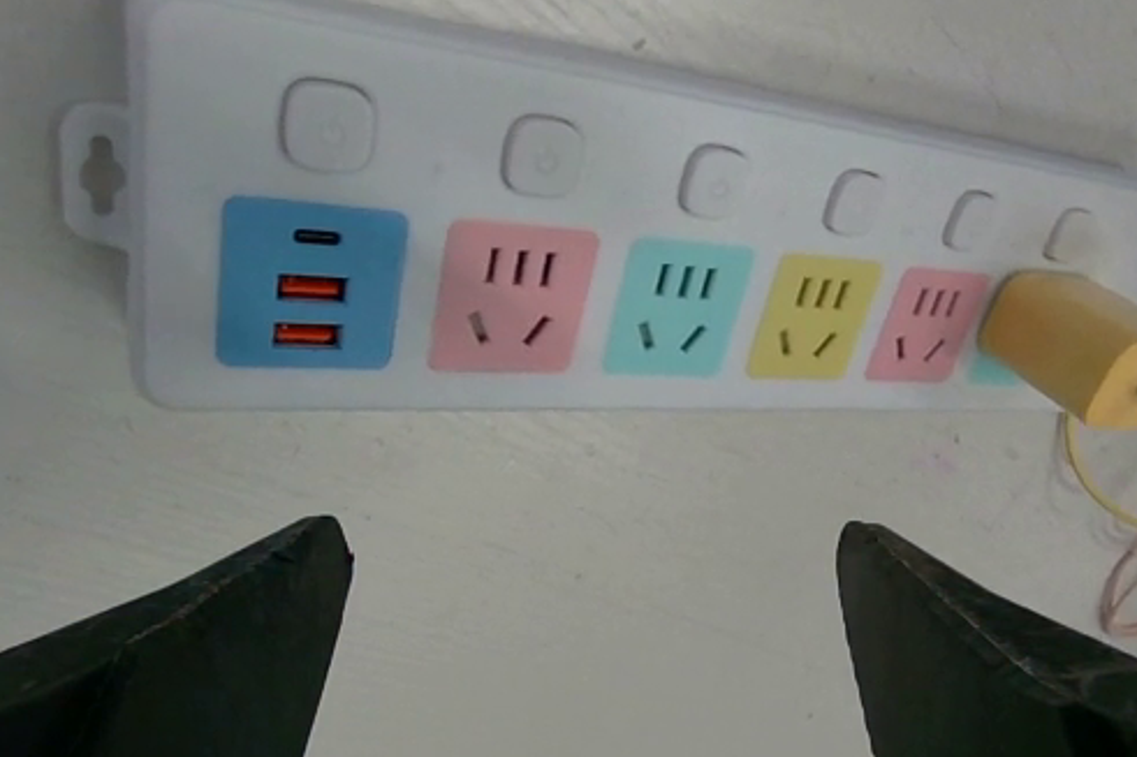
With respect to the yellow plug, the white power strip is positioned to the left in the frame.
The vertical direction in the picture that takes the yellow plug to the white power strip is up.
